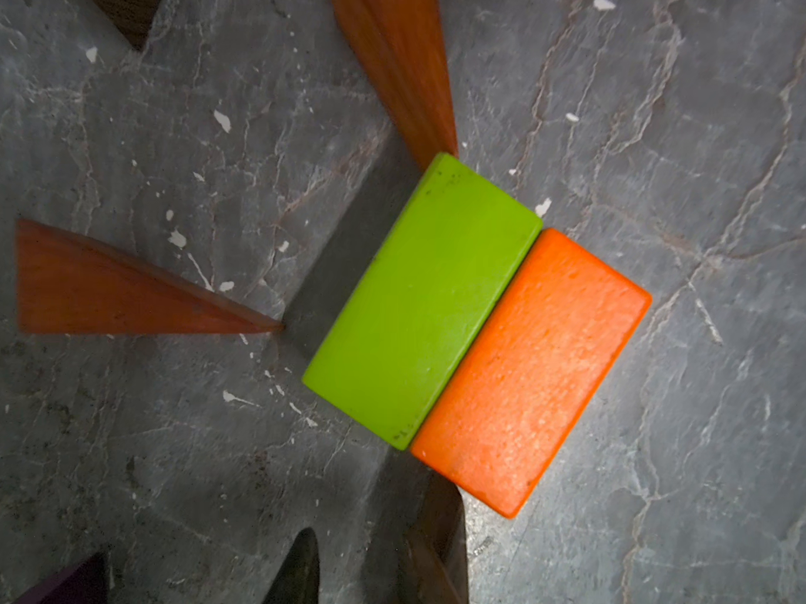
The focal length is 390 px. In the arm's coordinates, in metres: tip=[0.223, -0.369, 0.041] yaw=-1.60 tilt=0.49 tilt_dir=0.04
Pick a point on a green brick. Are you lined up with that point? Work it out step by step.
Green brick: pixel (440, 272)
Going straight down, the gripper lands at: (361, 509)
Gap right in the image ≈ 0.019 m
Gap up in the image ≈ 0.063 m
Image right, in the arm's axes = (cos(yaw), sin(yaw)) = (cos(-1.60), sin(-1.60)) = (-0.029, -1.000)
Image up, in the arm's axes = (-sin(yaw), cos(yaw)) = (1.000, -0.029)
Move = gap right × image right + gap up × image up = 0.019 × (-0.029, -1.000) + 0.063 × (1.000, -0.029) = (0.062, -0.021) m
New position = tip + move = (0.223, -0.369) + (0.062, -0.021) = (0.285, -0.390) m
Distance to move = √(0.062² + (-0.021)²) = 0.065 m
Lined up (within 0.02 m)? 0.065 ≥ 0.02, so no
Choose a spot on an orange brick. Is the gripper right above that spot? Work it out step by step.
Orange brick: pixel (566, 319)
Going straight down, the gripper lands at: (361, 509)
Gap right in the image ≈ 0.046 m
Gap up in the image ≈ 0.052 m
Image right, in the arm's axes = (cos(yaw), sin(yaw)) = (cos(-1.60), sin(-1.60)) = (-0.029, -1.000)
Image up, in the arm's axes = (-sin(yaw), cos(yaw)) = (1.000, -0.029)
Move = gap right × image right + gap up × image up = 0.046 × (-0.029, -1.000) + 0.052 × (1.000, -0.029) = (0.051, -0.048) m
New position = tip + move = (0.223, -0.369) + (0.051, -0.048) = (0.274, -0.417) m
Distance to move = √(0.051² + (-0.048)²) = 0.070 m
Lined up (within 0.02 m)? 0.070 ≥ 0.02, so no
